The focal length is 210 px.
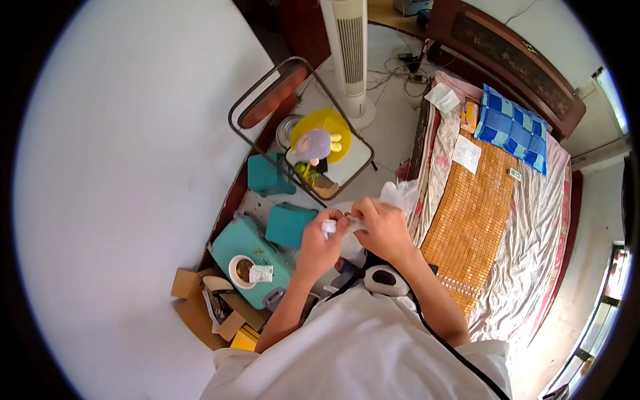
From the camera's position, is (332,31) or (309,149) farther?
(309,149)

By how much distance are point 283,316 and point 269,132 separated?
138.6 centimetres

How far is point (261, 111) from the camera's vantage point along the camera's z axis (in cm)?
76.1

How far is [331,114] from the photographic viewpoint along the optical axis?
1.020 m

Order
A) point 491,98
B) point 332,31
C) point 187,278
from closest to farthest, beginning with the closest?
point 332,31, point 491,98, point 187,278

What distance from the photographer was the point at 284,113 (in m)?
1.531

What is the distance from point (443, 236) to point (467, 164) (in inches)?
16.37

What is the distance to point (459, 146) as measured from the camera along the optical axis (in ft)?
2.998

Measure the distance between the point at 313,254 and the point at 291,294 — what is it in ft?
0.269

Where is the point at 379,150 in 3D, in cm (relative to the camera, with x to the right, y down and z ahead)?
(38.4, -37.1, 138.2)

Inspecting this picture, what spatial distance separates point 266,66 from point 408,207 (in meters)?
0.991

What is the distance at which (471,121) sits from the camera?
0.848 meters

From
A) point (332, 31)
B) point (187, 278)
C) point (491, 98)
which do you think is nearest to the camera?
point (332, 31)

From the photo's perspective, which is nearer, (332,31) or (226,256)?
(332,31)

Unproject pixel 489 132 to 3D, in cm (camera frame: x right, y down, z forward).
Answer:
(93.3, -39.8, 83.4)

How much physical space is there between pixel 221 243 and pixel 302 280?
118.3cm

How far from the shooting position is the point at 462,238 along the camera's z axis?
877 millimetres

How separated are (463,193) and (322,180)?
746 millimetres

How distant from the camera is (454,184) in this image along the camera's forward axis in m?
0.899

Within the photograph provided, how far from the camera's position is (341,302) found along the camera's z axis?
0.425 m

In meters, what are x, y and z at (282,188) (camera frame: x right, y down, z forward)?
(-0.283, -0.098, 1.359)

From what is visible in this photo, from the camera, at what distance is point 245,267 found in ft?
4.015

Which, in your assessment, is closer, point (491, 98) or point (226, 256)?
point (491, 98)
